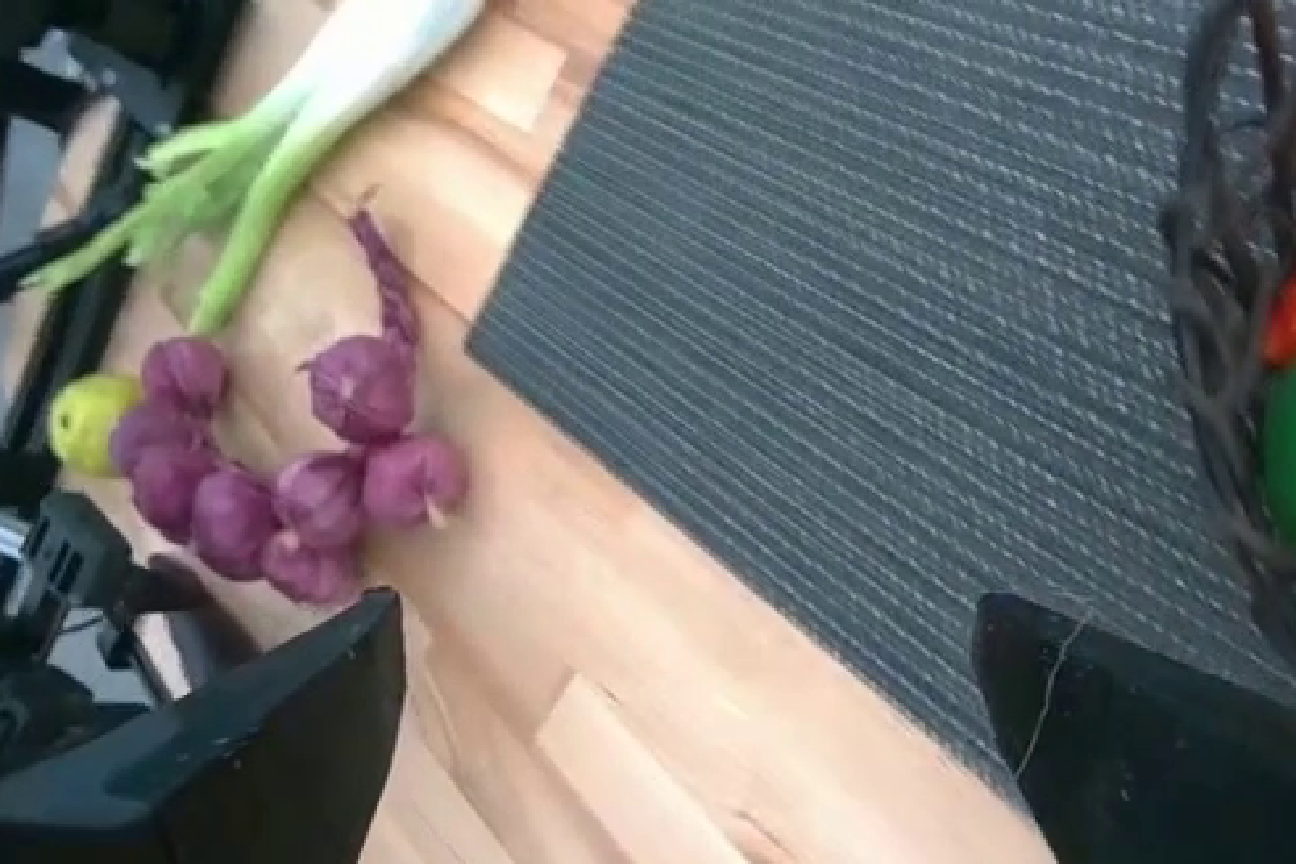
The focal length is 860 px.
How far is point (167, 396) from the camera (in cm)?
51.7
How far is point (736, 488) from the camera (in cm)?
33.9
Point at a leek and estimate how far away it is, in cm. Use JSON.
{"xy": [227, 169], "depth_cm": 51.5}
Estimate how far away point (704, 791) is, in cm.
33.8
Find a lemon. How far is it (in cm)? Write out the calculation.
Location: (93, 399)
Endpoints: (74, 471), (104, 375)
Apparent size = sqrt((104 - 74)^2 + (471 - 375)^2) = 101 px
Real size ≈ 6.5 cm
Distance = focal length * real size / apparent size = 860 * 6.5 / 101 = 55.3 cm
